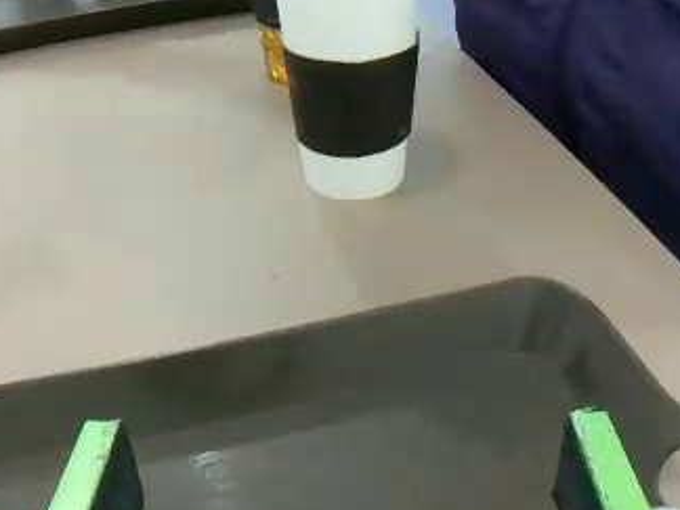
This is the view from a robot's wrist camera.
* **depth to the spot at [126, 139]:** 51.1 cm
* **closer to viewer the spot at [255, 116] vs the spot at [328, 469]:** the spot at [328, 469]
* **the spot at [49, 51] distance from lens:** 66.1 cm
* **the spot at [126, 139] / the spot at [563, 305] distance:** 32.9 cm
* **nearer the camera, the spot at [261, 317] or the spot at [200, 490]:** the spot at [200, 490]
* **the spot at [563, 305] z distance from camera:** 31.5 cm
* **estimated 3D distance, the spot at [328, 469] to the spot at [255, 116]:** 30.6 cm
